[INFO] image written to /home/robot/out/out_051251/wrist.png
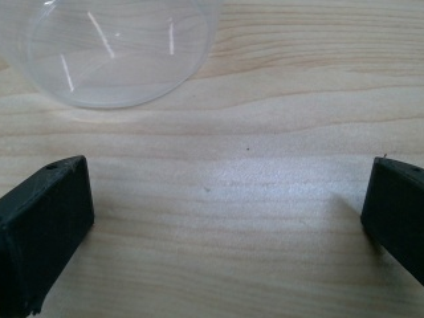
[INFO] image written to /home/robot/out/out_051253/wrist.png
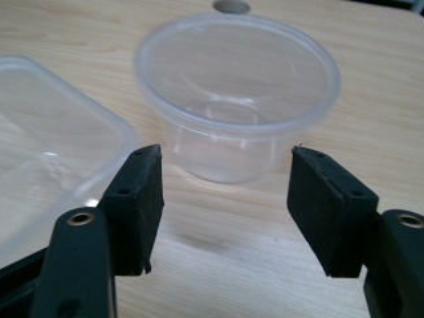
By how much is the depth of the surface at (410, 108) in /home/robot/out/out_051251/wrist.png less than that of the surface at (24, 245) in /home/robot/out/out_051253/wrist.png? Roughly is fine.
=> 4 cm
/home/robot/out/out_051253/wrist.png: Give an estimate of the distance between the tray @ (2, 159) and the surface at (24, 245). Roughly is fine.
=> 7 cm
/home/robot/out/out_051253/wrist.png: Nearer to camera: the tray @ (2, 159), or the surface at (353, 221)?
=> the surface at (353, 221)
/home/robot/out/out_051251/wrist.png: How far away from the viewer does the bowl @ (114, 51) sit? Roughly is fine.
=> 13 cm
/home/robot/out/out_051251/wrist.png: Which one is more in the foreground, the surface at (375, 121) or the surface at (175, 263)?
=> the surface at (175, 263)
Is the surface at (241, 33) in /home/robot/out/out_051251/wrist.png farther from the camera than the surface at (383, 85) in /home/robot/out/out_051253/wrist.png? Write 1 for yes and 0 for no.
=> 0
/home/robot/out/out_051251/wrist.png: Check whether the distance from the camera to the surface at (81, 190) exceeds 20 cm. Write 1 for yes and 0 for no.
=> 0
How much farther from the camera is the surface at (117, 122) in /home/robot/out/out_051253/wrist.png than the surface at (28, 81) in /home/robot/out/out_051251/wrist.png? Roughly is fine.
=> 10 cm
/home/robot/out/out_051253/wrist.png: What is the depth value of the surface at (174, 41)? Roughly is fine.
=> 19 cm
